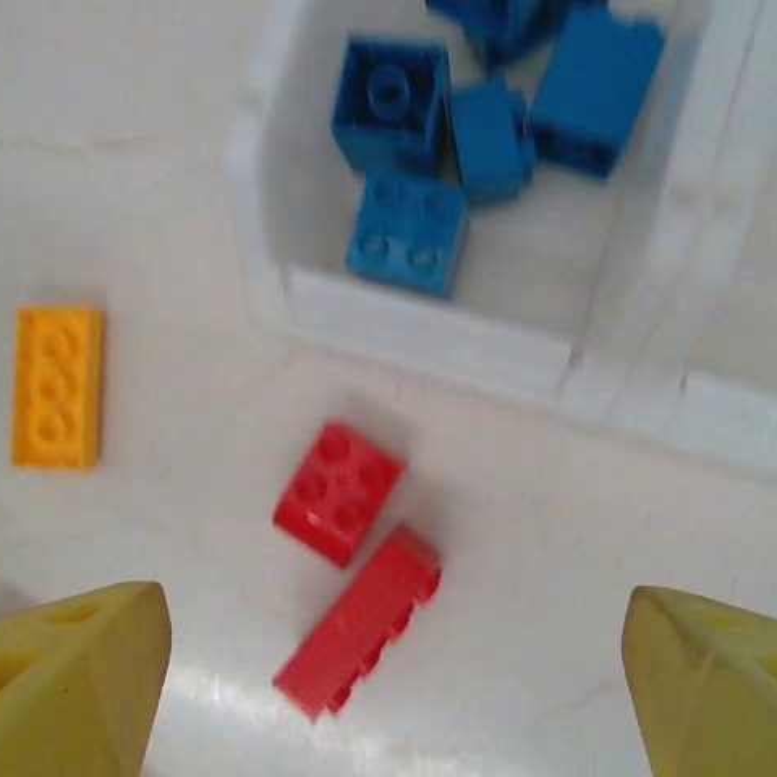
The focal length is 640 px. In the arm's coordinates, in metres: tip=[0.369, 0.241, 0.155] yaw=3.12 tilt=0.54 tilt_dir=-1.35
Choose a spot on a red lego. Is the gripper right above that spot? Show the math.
Red lego: pixel (400, 575)
Where the gripper would land: (449, 504)
Gap right in the picture: about -0.014 m
Gap up in the picture: about -0.019 m
Picture right, in the arm's axes = (cos(yaw), sin(yaw)) = (cos(3.12), sin(3.12)) = (-1.000, 0.022)
Picture up, in the arm's axes = (-sin(yaw), cos(yaw)) = (-0.022, -1.000)
Move = gap right * picture right + gap up * picture up = -0.014 * (-1.000, 0.022) + (-0.019) * (-0.022, -1.000) = (0.014, 0.019) m
Target = tip + move = (0.369, 0.241) + (0.014, 0.019) = (0.383, 0.260) m
Distance to move = sqrt(0.014^2 + 0.019^2) = 0.024 m
Lined up (within 0.02 m)? 0.024 >= 0.02, so no
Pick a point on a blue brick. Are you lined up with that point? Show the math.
Blue brick: pixel (411, 222)
Where the gripper would land: (449, 504)
Gap right in the picture: about -0.009 m
Gap up in the picture: about 0.091 m
Picture right, in the arm's axes = (cos(yaw), sin(yaw)) = (cos(3.12), sin(3.12)) = (-1.000, 0.022)
Picture up, in the arm's axes = (-sin(yaw), cos(yaw)) = (-0.022, -1.000)
Move = gap right * picture right + gap up * picture up = -0.009 * (-1.000, 0.022) + 0.091 * (-0.022, -1.000) = (0.007, -0.091) m
Target = tip + move = (0.369, 0.241) + (0.007, -0.091) = (0.376, 0.150) m
Distance to move = sqrt(0.007^2 + (-0.091)^2) = 0.091 m
Lined up (within 0.02 m)? 0.091 >= 0.02, so no
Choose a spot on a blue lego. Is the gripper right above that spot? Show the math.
Blue lego: pixel (594, 84)
Where the gripper would land: (449, 504)
Gap right in the picture: about 0.047 m
Gap up in the picture: about 0.134 m
Picture right, in the arm's axes = (cos(yaw), sin(yaw)) = (cos(3.12), sin(3.12)) = (-1.000, 0.022)
Picture up, in the arm's axes = (-sin(yaw), cos(yaw)) = (-0.022, -1.000)
Move = gap right * picture right + gap up * picture up = 0.047 * (-1.000, 0.022) + 0.134 * (-0.022, -1.000) = (-0.050, -0.133) m
Target = tip + move = (0.369, 0.241) + (-0.050, -0.133) = (0.319, 0.108) m
Distance to move = sqrt((-0.050)^2 + (-0.133)^2) = 0.142 m
Lined up (within 0.02 m)? 0.142 >= 0.02, so no
